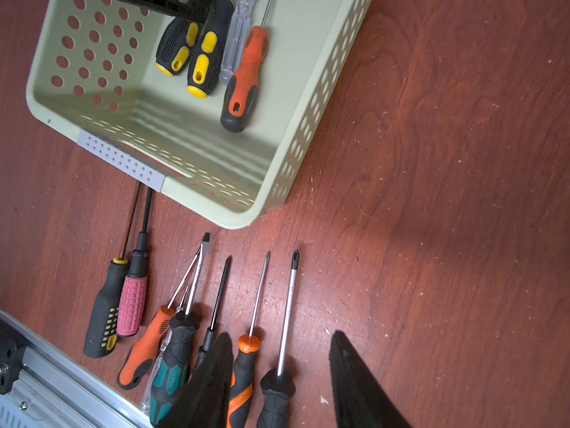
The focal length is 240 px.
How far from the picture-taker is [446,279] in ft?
0.595

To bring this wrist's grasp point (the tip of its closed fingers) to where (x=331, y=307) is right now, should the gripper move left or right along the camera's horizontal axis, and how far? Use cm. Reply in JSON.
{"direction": "right", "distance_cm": 3.9}

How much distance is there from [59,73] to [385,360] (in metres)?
0.342

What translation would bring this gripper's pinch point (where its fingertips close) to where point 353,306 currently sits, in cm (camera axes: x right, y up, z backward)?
(5.6, -2.2, -10.4)

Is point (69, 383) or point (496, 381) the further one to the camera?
point (69, 383)

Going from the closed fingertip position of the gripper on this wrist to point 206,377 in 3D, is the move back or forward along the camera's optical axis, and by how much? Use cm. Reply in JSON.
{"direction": "back", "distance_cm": 2.4}

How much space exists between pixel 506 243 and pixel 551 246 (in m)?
0.026

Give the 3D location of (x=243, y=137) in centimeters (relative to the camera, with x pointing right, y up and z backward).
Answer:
(-3.9, 6.6, -22.1)

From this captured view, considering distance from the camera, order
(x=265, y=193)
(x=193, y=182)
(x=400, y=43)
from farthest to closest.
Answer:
(x=400, y=43) → (x=193, y=182) → (x=265, y=193)

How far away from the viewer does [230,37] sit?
0.724ft

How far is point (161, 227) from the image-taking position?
249 mm

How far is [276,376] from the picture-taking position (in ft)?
0.677

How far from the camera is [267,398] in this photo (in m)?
0.200

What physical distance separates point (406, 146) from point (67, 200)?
366mm

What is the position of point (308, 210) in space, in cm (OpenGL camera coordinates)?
(2.0, 0.3, -20.8)

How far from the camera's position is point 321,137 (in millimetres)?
203

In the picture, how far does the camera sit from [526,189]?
16.8 centimetres

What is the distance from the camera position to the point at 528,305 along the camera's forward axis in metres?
0.169

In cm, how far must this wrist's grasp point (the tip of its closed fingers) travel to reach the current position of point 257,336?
14.1

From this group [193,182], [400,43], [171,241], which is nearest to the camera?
[193,182]

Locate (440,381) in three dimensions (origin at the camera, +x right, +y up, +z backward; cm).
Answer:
(11.9, -11.9, -18.4)

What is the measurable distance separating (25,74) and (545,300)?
56.7 centimetres

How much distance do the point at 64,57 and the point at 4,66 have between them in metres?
0.226

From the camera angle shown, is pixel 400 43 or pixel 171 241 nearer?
pixel 400 43

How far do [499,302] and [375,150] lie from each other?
5.39 inches

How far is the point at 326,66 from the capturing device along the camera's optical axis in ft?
0.426
